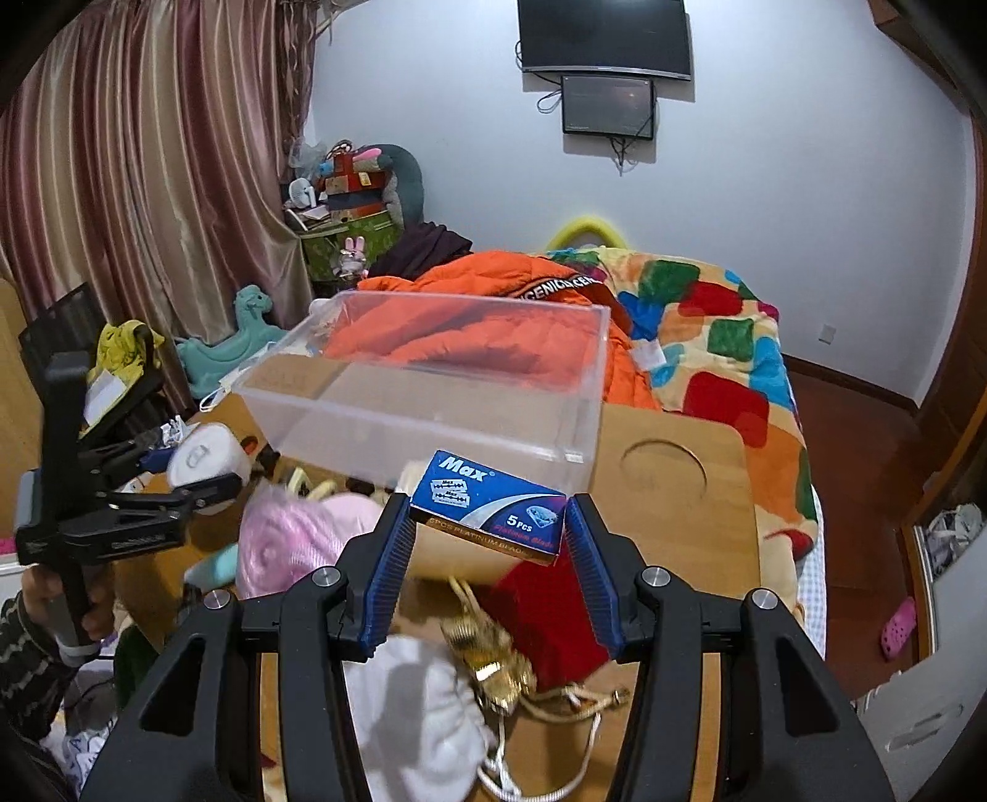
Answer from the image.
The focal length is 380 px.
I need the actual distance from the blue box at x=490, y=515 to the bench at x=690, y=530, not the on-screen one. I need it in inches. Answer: 7.0 in
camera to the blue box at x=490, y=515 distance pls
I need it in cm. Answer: 11.4 cm
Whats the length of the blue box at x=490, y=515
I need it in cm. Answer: 4.8 cm
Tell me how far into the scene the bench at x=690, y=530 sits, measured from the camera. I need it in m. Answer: 0.218 m
